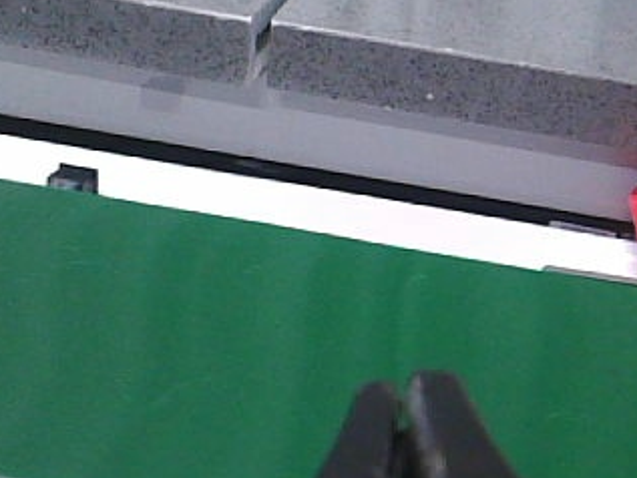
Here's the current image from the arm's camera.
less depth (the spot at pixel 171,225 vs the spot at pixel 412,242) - The spot at pixel 171,225.
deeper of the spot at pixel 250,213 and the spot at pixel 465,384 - The spot at pixel 250,213.
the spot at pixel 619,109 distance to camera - 49.3 cm.
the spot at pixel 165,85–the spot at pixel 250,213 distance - 9.5 cm.
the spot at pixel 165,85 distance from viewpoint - 55.8 cm.
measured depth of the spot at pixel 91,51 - 54.1 cm.
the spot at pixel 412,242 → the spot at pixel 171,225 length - 17.6 cm.
